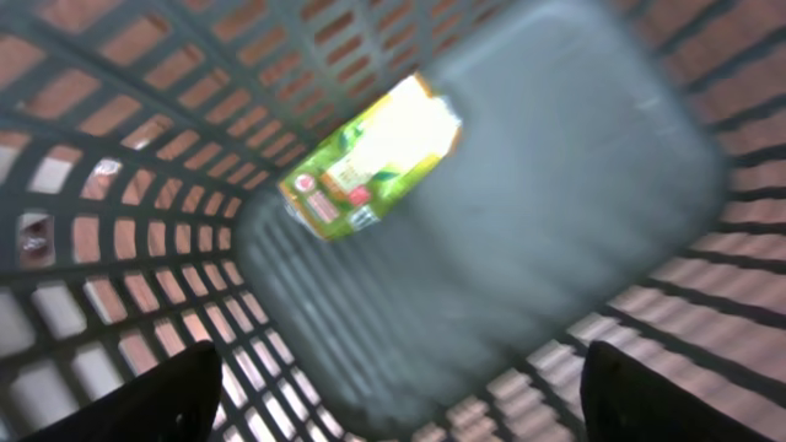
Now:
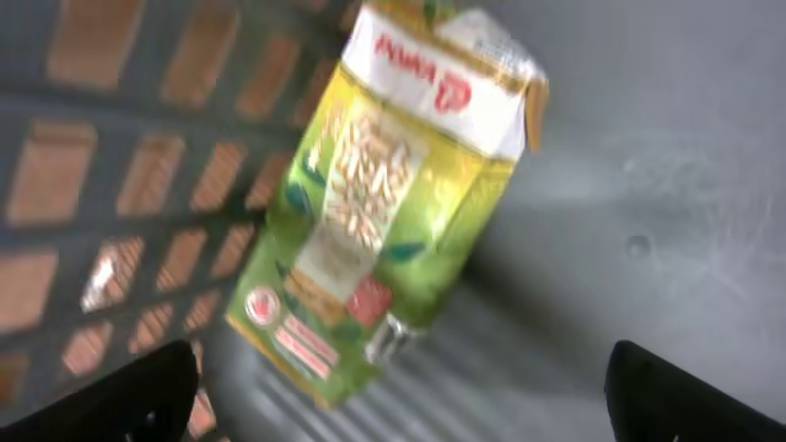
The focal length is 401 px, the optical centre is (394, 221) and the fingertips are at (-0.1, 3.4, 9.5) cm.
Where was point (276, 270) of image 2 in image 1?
[317, 169]
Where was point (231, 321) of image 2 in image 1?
[281, 186]
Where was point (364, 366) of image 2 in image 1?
[347, 224]
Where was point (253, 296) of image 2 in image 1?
[301, 177]
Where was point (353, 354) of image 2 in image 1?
[345, 216]
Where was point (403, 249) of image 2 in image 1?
[387, 175]
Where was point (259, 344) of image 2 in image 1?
[295, 200]
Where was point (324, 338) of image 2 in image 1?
[333, 205]
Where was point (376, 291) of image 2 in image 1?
[365, 192]
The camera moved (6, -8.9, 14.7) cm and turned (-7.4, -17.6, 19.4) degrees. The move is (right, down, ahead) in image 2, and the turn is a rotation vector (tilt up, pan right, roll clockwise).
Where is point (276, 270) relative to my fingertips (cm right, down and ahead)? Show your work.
Match in image 1: (317, 169)
Lens distortion: small
With the camera's turn undone = (317, 169) rotated by (7.4, 17.6, -19.4) degrees = (417, 125)
Disparity in y = 125 - 270 = -145 px
Pixels from centre = 125 - 221 = -96 px
Depth = (focal length · move down - pixels from centre · move ahead) / disparity = (401 · (-8.9) - (-96) · 14.7) / (-145) = (-3568.9 - (-1411.2)) / (-145) = -2157.7 / (-145) = 14.9 cm
Right of the camera = (x - centre x) · depth / focal length = (276 - 394) · 14.9 / 401 = -4.4 cm
Down from the camera = (y - centre y) · depth / focal length = (270 - 221) · 14.9 / 401 = 1.8 cm
From the fingertips = (right, down, depth) - fingertips = (-4.4, 1.8, 14.9) - (-0.1, 3.4, 9.5) = (-4.3, -1.6, 5.4) cm
If I closed now, would that point be between the fingertips? no
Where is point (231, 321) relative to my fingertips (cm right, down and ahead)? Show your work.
Match in image 1: (281, 186)
Lens distortion: small
With the camera's turn undone = (281, 186) rotated by (7.4, 17.6, -19.4) degrees = (391, 154)
Disparity in y = 154 - 321 = -167 px
Pixels from centre = 154 - 221 = -67 px
Depth = (focal length · move down - pixels from centre · move ahead) / disparity = (401 · (-8.9) - (-67) · 14.7) / (-167) = (-3568.9 - (-984.9)) / (-167) = -2584 / (-167) = 15.5 cm
Right of the camera = (x - centre x) · depth / focal length = (231 - 394) · 15.5 / 401 = -6.3 cm
Down from the camera = (y - centre y) · depth / focal length = (321 - 221) · 15.5 / 401 = 3.9 cm
From the fingertips = (right, down, depth) - fingertips = (-6.3, 3.9, 15.5) - (-0.1, 3.4, 9.5) = (-6.2, 0.5, 6.0) cm
If I closed now, would that point be between the fingertips? no
